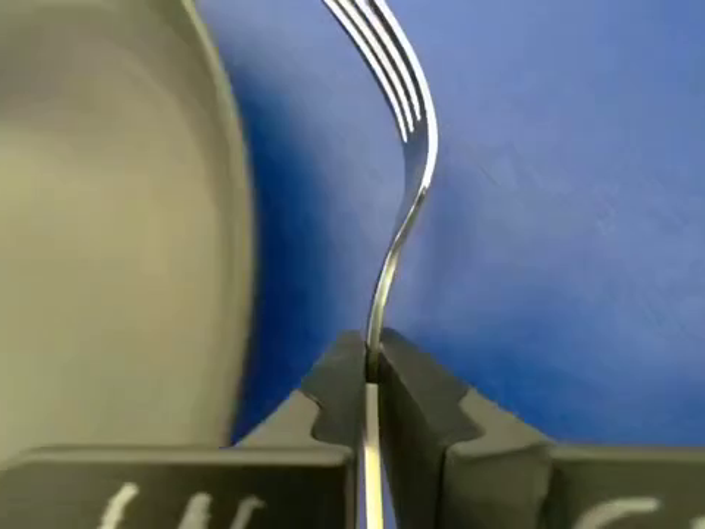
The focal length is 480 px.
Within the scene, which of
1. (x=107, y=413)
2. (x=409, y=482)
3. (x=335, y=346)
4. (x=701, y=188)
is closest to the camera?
(x=409, y=482)

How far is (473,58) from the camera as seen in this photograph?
0.13 m

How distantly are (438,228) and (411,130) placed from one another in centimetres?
2.8

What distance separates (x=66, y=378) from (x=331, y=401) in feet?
0.40

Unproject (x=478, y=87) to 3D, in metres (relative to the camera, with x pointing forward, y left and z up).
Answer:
(0.133, -0.034, 0.049)

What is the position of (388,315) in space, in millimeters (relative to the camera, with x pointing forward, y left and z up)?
(134, -10, -14)

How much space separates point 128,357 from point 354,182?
87 mm

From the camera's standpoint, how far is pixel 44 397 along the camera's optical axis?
14.9 cm

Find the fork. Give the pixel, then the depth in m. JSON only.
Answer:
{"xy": [431, 144], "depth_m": 0.125}

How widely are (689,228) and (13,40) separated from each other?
215mm

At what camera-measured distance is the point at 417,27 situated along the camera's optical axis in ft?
0.46

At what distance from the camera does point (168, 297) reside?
13.9cm

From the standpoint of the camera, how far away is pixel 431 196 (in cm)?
13.4

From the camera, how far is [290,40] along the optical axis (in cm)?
15.0

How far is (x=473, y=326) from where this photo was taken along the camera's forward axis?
128mm

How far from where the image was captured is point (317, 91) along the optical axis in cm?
14.6

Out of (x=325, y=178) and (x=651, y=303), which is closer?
(x=651, y=303)
